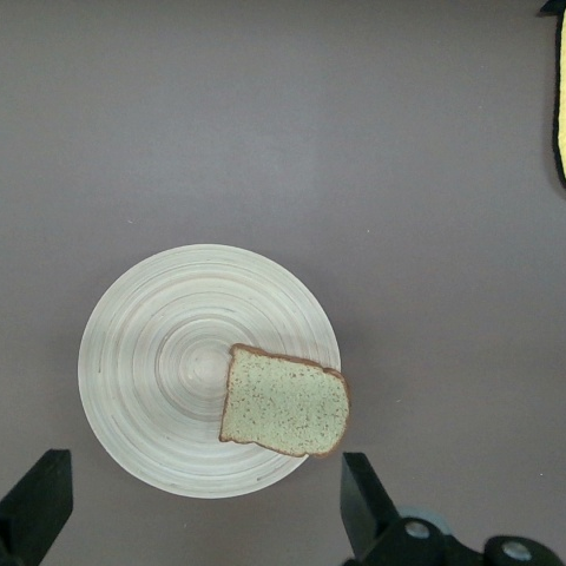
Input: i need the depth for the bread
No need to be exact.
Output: It's 52 centimeters away.
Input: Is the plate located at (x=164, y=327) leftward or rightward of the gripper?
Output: Left, as far as I can tell.
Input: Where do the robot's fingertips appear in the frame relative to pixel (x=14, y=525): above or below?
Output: In the frame, the robot's fingertips are above pixel (x=14, y=525).
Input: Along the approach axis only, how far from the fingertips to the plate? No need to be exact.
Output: About 38 centimeters, forward only.
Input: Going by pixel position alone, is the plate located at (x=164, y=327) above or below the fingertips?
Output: In the image, the plate located at (x=164, y=327) is above the fingertips.
